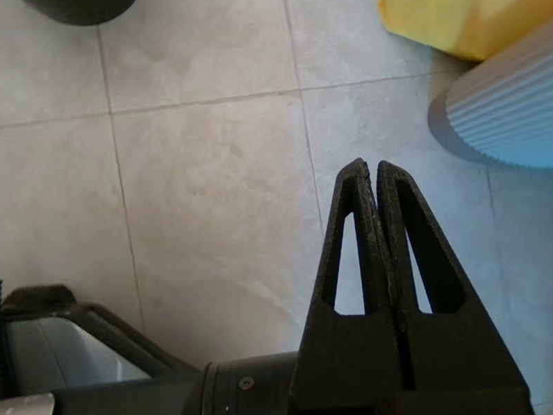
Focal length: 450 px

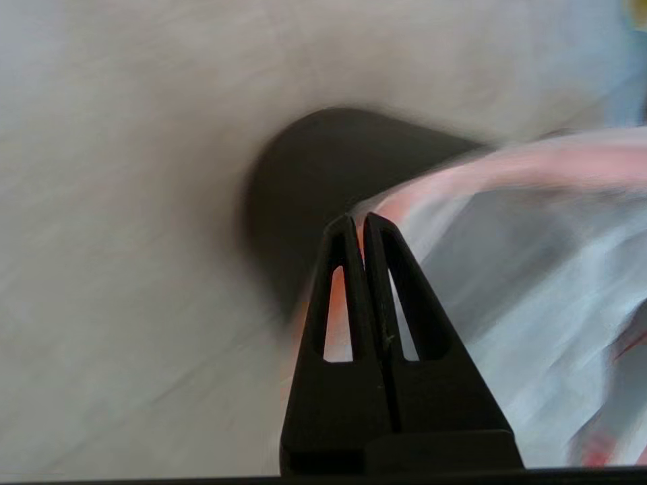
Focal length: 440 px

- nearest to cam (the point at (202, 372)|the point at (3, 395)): the point at (3, 395)
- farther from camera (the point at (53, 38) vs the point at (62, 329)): the point at (62, 329)
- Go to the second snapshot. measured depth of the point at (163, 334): 39.9 cm
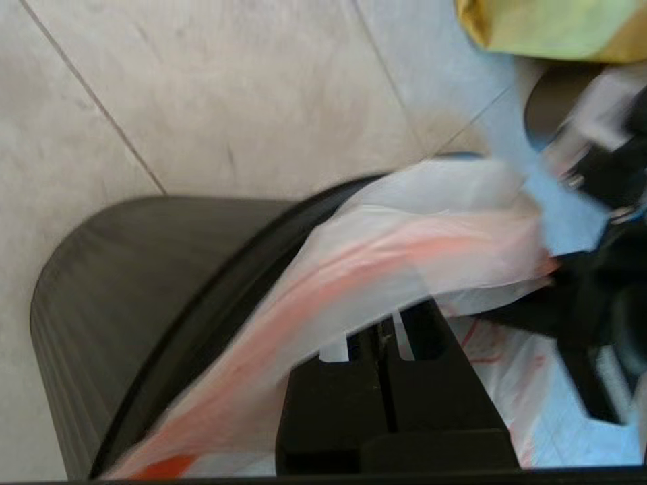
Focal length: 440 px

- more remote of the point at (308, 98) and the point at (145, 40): the point at (308, 98)
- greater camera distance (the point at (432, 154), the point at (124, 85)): the point at (432, 154)
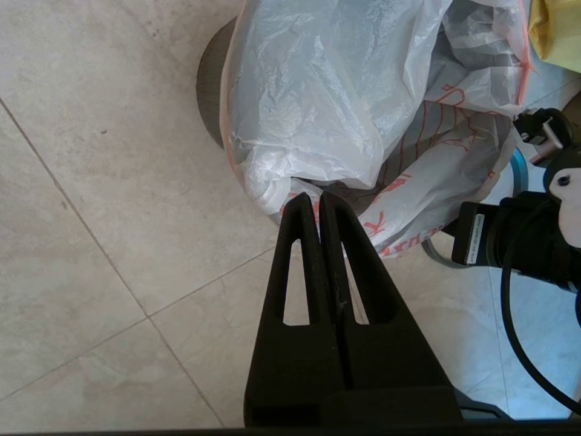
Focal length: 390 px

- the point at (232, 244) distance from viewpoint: 57.8 cm
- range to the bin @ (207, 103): 49.6 cm
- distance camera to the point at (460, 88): 32.9 cm
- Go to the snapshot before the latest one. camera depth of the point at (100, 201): 37.3 cm
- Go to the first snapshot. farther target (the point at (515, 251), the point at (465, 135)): the point at (515, 251)
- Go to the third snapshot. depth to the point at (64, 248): 34.5 cm
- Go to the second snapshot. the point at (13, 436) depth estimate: 36.4 cm
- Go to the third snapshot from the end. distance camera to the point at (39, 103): 30.1 cm
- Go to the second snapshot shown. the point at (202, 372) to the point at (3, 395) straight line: 16.2 cm
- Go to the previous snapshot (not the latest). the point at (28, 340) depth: 35.1 cm
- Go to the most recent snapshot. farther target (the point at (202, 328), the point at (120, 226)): the point at (202, 328)
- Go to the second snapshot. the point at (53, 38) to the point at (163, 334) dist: 24.8 cm
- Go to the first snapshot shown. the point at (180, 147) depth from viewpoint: 74.2 cm
